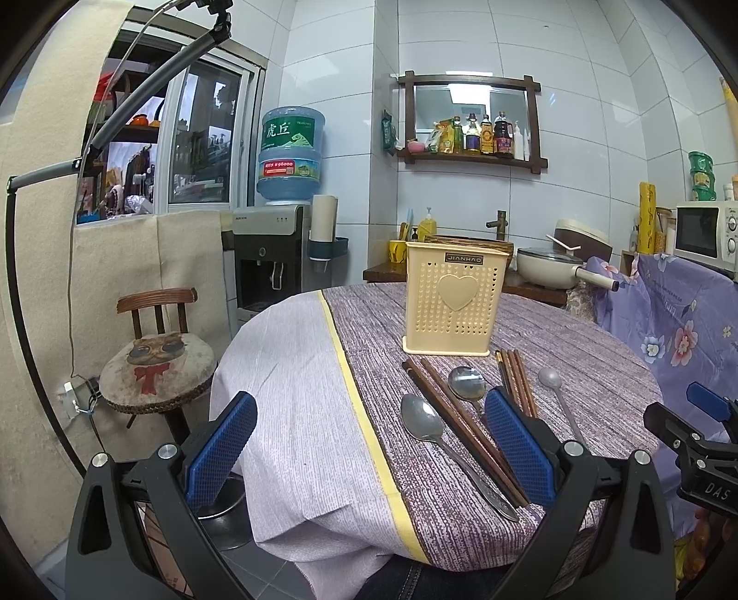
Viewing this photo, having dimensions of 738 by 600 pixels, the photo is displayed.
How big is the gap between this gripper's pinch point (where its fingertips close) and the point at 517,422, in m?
0.070

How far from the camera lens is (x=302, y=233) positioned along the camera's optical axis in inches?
37.18

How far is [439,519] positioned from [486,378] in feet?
0.722

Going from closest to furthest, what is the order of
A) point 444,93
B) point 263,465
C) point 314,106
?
point 263,465 → point 314,106 → point 444,93

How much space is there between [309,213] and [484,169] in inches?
35.93

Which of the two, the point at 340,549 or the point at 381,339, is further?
the point at 381,339

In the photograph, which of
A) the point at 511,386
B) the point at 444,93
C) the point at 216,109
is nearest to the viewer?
the point at 511,386

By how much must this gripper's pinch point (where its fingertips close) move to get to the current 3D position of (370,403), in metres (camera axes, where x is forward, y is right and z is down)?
(0.158, 0.001, 0.063)

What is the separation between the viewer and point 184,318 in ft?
2.273

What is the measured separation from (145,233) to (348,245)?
2.612 feet

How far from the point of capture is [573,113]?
0.927 m

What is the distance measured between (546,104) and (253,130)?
1483mm

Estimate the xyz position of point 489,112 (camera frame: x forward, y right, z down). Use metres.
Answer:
(1.109, 0.619, -1.026)

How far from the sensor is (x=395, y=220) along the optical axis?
1410mm

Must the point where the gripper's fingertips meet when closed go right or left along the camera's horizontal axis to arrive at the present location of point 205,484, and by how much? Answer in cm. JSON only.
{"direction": "left", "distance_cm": 4.8}

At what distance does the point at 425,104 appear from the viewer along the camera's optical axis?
1214mm

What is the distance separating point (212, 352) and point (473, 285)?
592mm

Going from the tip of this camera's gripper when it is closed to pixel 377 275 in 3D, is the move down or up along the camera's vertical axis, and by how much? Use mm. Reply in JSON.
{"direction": "up", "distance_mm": 168}

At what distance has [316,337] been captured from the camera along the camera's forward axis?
1.470 feet

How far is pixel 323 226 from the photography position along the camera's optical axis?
94.6 centimetres

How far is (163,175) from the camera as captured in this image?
2.244ft

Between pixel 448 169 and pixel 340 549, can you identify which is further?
pixel 448 169

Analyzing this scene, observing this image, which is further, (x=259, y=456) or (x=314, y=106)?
(x=314, y=106)

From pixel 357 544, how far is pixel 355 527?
2.7cm

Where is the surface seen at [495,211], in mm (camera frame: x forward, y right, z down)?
(1260, 630, -496)

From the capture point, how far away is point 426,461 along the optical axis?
0.680ft

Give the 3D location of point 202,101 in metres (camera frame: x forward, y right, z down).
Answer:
(0.758, -0.679, -0.844)
